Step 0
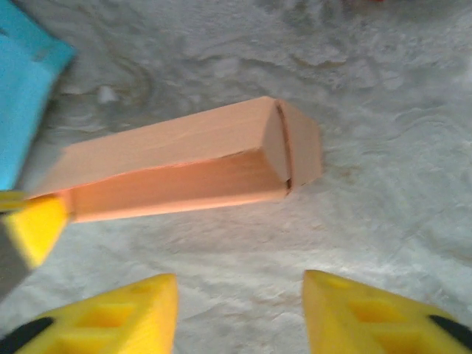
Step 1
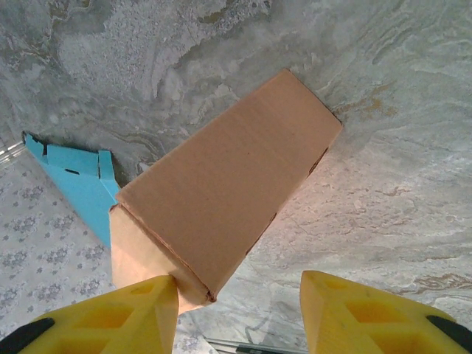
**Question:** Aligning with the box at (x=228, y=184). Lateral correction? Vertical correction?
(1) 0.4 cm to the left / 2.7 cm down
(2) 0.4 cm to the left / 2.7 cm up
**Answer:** (2) 0.4 cm to the left / 2.7 cm up

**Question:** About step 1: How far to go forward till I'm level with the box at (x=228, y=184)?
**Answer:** 1.9 cm.

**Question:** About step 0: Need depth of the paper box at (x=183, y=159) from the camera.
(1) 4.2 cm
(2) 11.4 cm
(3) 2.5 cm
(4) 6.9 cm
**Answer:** (2) 11.4 cm

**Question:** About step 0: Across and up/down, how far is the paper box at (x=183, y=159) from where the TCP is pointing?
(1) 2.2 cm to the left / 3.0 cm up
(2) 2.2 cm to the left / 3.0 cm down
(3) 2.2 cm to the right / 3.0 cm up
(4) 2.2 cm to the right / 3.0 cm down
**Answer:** (1) 2.2 cm to the left / 3.0 cm up

